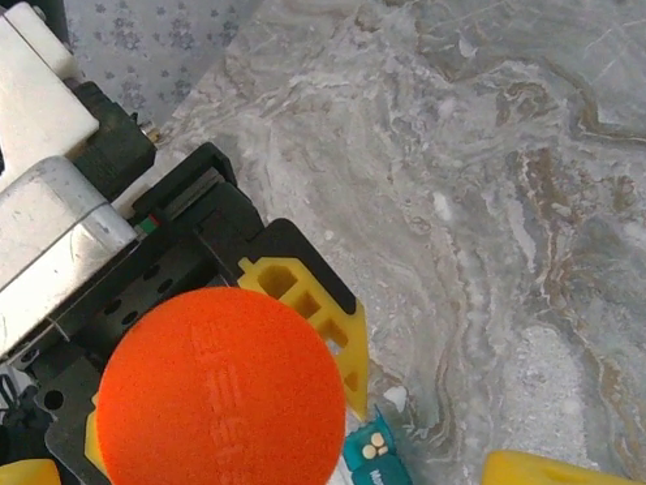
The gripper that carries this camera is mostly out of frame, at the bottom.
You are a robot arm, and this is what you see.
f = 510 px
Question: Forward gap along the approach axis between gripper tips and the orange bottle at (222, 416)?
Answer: 0.8 cm.

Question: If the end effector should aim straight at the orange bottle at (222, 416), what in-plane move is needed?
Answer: Left 0.9 cm; up 0.8 cm.

